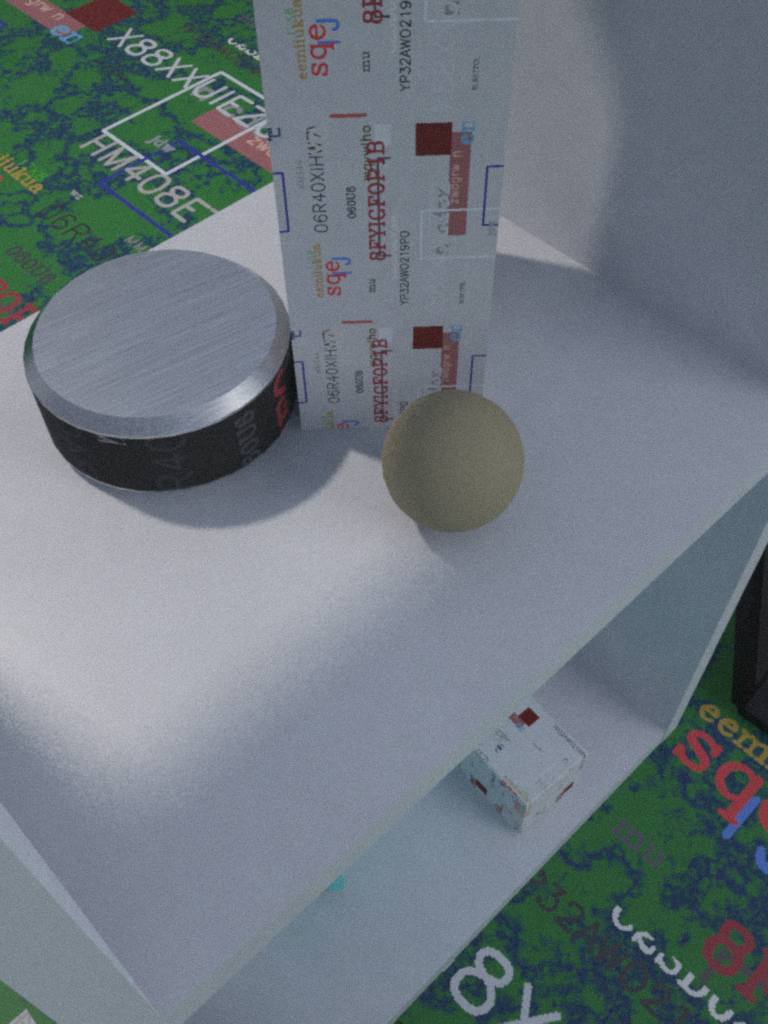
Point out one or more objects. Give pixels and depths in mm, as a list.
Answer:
- ball (453,461): 288 mm

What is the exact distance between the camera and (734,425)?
34.5cm

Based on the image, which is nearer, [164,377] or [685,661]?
[164,377]

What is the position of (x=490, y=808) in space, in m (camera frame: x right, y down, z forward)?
(0.055, 0.153, 0.529)

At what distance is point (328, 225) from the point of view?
0.28m

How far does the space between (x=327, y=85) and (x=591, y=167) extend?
0.482 feet

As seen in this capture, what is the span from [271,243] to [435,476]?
0.16 meters

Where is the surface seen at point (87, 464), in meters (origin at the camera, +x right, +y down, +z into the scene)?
(-0.093, -0.015, 0.323)

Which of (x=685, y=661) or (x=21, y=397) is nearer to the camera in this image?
(x=21, y=397)

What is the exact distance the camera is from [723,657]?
0.60 meters

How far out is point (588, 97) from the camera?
347 mm

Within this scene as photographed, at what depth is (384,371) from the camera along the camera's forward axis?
0.33 meters

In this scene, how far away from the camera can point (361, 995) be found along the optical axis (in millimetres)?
477

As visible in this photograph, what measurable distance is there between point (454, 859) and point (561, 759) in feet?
0.24

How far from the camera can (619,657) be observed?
544mm

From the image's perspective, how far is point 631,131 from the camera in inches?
13.45

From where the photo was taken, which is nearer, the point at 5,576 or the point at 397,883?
the point at 5,576

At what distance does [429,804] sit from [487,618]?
0.26m
